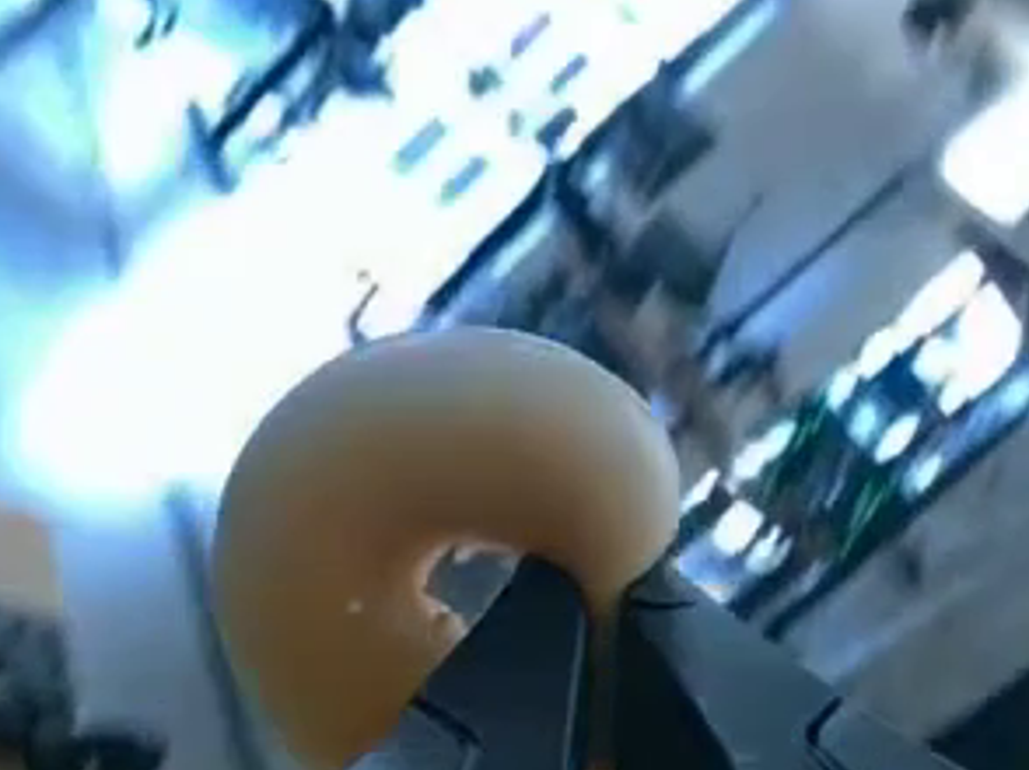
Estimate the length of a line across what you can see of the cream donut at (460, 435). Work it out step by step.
Actual span: about 4.7 cm
Opposite edges: (223, 631), (635, 393)
Span in pixels = sqrt((635 - 223)^2 + (631 - 393)^2) = 476 px
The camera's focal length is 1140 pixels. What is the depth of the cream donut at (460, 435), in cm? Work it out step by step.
Depth = focal length * actual span / span in pixels = 1140 * 4.7 / 476 = 11.3 cm
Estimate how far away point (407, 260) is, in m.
4.681
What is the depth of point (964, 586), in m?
4.066
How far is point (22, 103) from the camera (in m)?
3.700
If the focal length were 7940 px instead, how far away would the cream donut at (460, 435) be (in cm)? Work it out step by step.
Depth = focal length * actual span / span in pixels = 7940 * 4.7 / 476 = 78.4 cm
